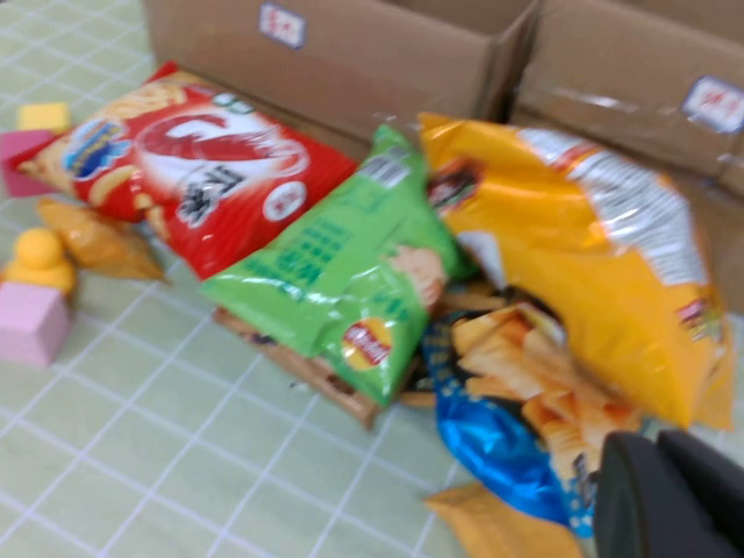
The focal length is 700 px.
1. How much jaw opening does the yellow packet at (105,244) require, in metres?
0.036 m.
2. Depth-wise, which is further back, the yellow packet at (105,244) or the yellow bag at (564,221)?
The yellow packet.
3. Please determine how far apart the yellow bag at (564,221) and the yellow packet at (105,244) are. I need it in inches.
11.2 in.
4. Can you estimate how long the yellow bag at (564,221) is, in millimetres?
199 mm.
